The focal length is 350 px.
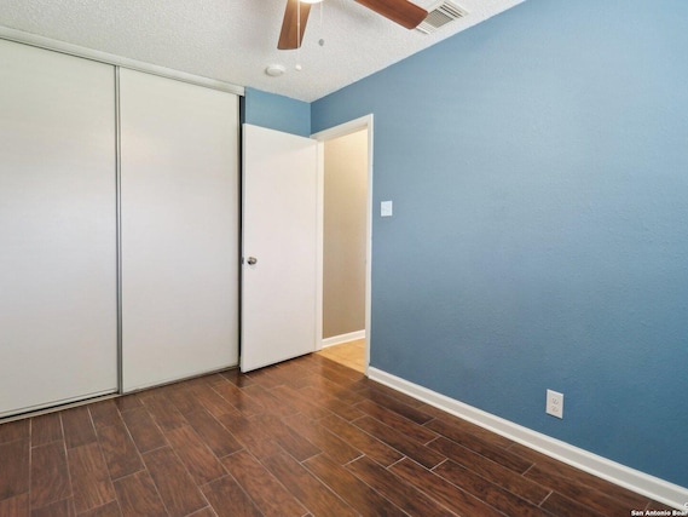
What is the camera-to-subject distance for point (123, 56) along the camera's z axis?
100 inches

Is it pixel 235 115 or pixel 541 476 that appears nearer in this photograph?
pixel 541 476

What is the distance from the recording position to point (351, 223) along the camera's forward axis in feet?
12.8

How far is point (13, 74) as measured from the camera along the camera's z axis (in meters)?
2.23

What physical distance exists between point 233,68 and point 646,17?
2.54 m

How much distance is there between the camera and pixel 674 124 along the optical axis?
4.97 ft

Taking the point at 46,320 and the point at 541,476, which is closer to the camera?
the point at 541,476

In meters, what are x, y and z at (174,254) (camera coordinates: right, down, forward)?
(-1.35, -0.03, 2.84)

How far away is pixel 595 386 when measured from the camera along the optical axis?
1751mm

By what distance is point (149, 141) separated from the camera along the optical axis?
2690 mm

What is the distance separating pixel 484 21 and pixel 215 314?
2903 millimetres

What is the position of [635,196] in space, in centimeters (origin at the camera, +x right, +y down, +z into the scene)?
(135, -29, 162)

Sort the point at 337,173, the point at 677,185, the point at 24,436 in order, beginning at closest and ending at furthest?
the point at 677,185
the point at 24,436
the point at 337,173

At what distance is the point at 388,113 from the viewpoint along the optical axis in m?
2.74

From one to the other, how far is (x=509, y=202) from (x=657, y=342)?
3.15 feet

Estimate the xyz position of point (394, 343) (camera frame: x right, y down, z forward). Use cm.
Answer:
(40, 66, 276)

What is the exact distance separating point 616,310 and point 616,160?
28.2 inches

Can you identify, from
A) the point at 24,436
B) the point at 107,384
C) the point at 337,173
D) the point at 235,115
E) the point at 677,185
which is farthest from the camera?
the point at 337,173

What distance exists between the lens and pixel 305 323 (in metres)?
3.43

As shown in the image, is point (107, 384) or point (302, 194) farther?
point (302, 194)

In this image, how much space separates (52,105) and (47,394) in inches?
75.2

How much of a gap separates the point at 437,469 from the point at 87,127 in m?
3.06

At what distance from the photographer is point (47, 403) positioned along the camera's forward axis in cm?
240
